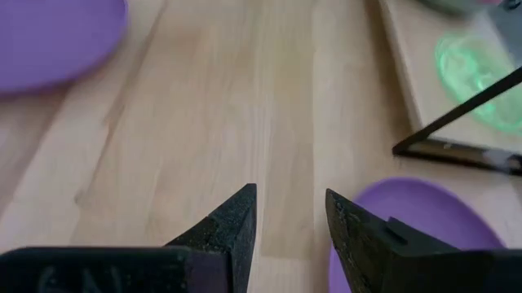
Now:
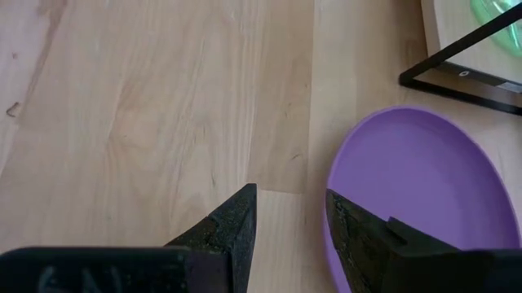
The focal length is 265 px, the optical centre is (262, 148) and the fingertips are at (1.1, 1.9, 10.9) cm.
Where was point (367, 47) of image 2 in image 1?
[360, 126]
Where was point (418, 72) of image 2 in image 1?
[408, 146]
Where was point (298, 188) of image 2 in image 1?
[307, 255]
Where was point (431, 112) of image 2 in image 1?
[423, 181]
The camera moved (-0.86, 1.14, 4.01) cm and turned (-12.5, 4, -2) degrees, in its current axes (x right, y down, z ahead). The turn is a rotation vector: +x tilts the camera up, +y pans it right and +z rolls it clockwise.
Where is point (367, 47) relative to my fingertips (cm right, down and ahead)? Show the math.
In image 1: (360, 126)
Lens distortion: small
With the camera's turn undone = (360, 126) rotated by (12.5, -4, 2) degrees = (345, 70)
Disparity in y = 70 - 47 = 23 px
Pixels from centre = 70 - 148 = -78 px
Depth = (focal length * move down - pixels from centre * move ahead) / disparity = (265 * 1.14 - (-78) * 4.01) / 23 = (302.1 - (-312.78)) / 23 = 614.88 / 23 = 26.7 cm
Right of the camera ~ 10.7 cm
Down from the camera ~ -10.3 cm
Offset = (right, down, depth) - fingertips = (10.7, -10.3, 26.7) - (1.1, 1.9, 10.9) = (9.6, -12.2, 15.8) cm
Between the fingers? no
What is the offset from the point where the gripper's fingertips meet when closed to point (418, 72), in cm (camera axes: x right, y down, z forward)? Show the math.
In image 1: (408, 146)
Lens distortion: small
With the camera's turn undone = (408, 146) rotated by (12.5, -4, 2) degrees = (389, 93)
Disparity in x = 389 - 418 = -29 px
Pixels from centre = 389 - 262 = 127 px
Depth = (focal length * move right - pixels from centre * move ahead) / disparity = (265 * (-0.86) - 127 * 4.01) / (-29) = (-227.9 - 509.27) / (-29) = -737.17 / (-29) = 25.4 cm
Right of the camera ~ 15.2 cm
Down from the camera ~ -7.4 cm
Offset = (right, down, depth) - fingertips = (15.2, -7.4, 25.4) - (1.1, 1.9, 10.9) = (14.1, -9.3, 14.5) cm
Between the fingers? no
